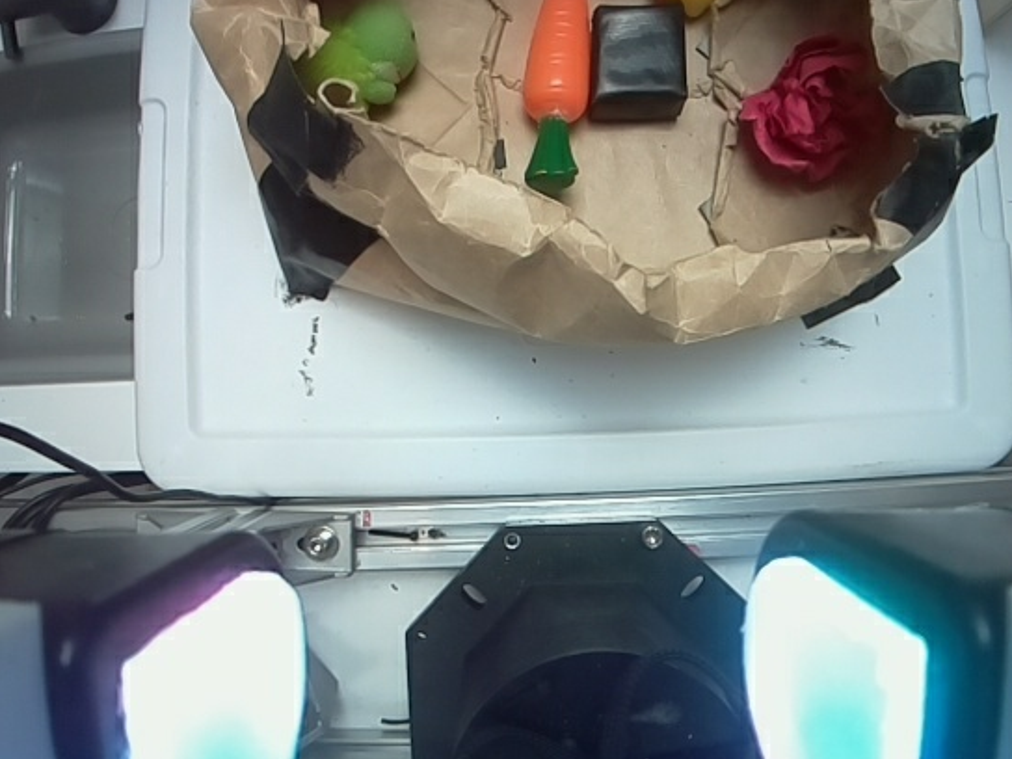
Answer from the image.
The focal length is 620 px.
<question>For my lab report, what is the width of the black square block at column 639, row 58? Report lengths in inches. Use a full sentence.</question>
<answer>A gripper closing on the black square block at column 639, row 58 needs an opening of about 1.7 inches.</answer>
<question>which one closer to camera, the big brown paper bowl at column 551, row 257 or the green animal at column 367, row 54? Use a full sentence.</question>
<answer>Of the two, the big brown paper bowl at column 551, row 257 and the green animal at column 367, row 54, the one nearest the camera is the big brown paper bowl.</answer>
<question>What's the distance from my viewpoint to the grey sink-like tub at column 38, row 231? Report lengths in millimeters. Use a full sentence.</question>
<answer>Relative to the camera, the grey sink-like tub at column 38, row 231 sits at a depth of 300 millimeters.</answer>
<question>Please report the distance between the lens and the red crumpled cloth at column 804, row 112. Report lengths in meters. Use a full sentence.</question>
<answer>The distance between the lens and the red crumpled cloth at column 804, row 112 is 0.258 meters.</answer>
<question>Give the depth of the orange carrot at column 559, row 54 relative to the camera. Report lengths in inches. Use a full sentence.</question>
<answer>The orange carrot at column 559, row 54 lies at roughly 10.6 inches from the camera.</answer>
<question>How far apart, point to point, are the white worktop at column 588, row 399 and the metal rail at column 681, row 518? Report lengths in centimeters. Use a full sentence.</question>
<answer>Going straight from the white worktop at column 588, row 399 to the metal rail at column 681, row 518 covers 6.9 centimeters.</answer>
